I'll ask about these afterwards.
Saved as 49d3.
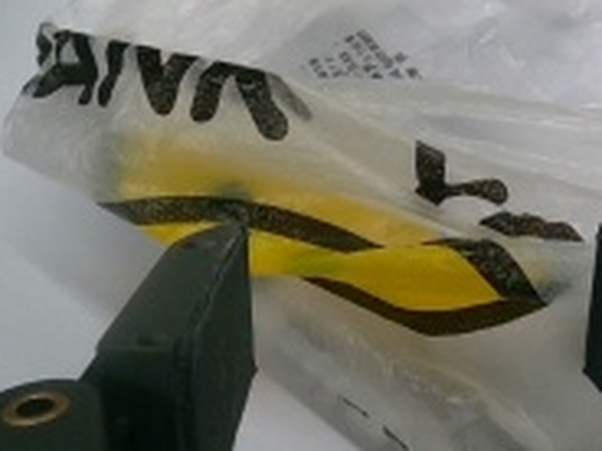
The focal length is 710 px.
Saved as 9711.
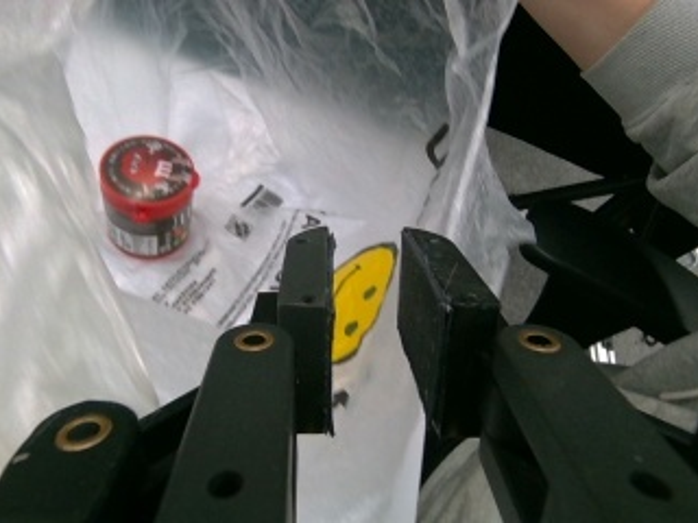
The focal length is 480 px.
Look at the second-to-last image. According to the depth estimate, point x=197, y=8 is 20.9 cm from the camera.
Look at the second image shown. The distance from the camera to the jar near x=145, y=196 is 31.1 cm.
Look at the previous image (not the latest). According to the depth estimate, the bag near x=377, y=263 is 13.7 cm from the camera.
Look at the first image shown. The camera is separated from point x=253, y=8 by 21.2 cm.
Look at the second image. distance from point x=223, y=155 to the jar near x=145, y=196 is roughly 14.1 cm
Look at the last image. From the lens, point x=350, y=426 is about 35.4 cm away.
